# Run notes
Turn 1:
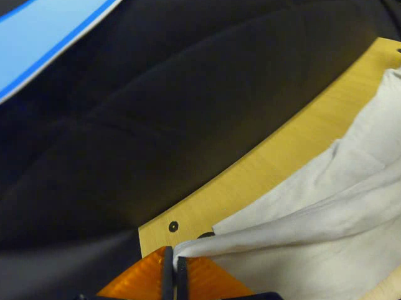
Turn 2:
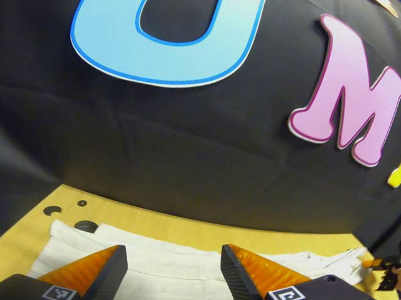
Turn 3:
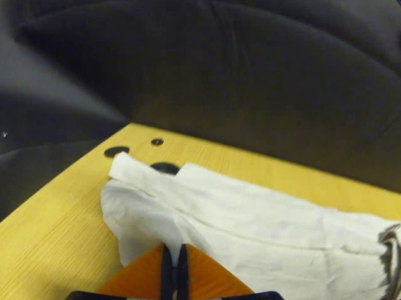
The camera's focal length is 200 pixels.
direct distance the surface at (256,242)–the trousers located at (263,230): 0.020 meters
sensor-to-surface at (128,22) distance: 0.218 meters
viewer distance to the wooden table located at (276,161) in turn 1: 0.333 meters
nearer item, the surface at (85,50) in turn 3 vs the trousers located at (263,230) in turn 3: the trousers located at (263,230) in turn 3
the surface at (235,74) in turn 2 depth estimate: 0.277 meters
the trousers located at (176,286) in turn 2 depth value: 0.271 meters
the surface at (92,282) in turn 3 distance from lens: 0.124 meters
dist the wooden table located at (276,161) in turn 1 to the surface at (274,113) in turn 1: 0.095 meters
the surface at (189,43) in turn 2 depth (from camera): 0.248 meters
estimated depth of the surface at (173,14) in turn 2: 0.225 meters
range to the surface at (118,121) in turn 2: 0.315 meters
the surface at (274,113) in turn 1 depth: 0.311 meters
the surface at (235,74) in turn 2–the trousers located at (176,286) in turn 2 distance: 0.411 meters
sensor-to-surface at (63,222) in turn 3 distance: 0.176 meters
